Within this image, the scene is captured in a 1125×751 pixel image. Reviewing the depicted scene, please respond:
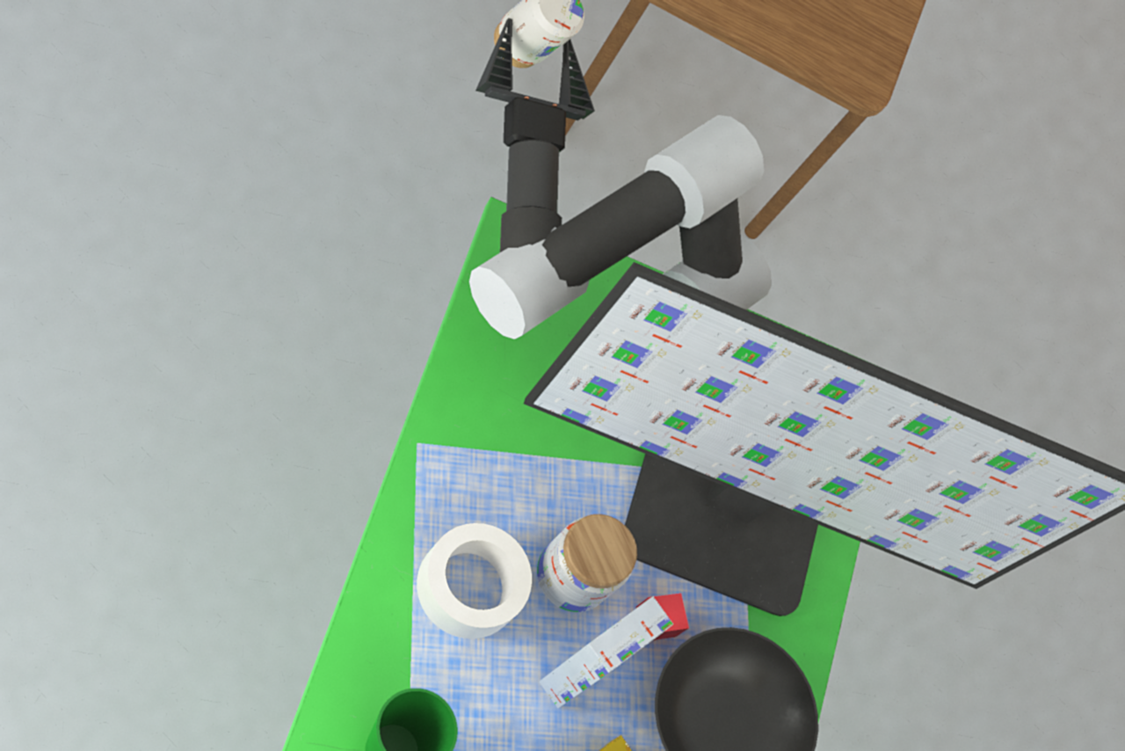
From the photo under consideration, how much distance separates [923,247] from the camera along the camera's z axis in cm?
330.1

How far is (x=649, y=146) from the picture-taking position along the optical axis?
319.8 cm

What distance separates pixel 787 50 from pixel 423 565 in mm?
1201

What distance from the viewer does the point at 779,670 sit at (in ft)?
6.57

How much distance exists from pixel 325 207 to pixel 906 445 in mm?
1405

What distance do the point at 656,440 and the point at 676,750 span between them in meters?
0.33

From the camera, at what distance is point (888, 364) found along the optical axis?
3181mm

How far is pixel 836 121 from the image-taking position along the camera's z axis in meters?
3.35

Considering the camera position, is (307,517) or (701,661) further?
(307,517)

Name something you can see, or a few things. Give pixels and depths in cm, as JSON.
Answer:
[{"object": "box", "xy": [606, 652], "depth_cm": 180.1}]

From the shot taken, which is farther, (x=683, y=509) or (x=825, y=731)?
(x=825, y=731)

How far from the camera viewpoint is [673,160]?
6.009 ft

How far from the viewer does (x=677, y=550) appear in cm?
204.1

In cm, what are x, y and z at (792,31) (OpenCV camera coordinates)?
(35.2, -52.7, 279.6)

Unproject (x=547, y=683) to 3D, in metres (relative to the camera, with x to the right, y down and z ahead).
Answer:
(-0.015, 0.325, 1.926)

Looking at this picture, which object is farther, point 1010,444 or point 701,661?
point 701,661

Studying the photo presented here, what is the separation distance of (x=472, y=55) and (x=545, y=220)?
4.416 feet

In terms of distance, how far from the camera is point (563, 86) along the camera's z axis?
1.97 m
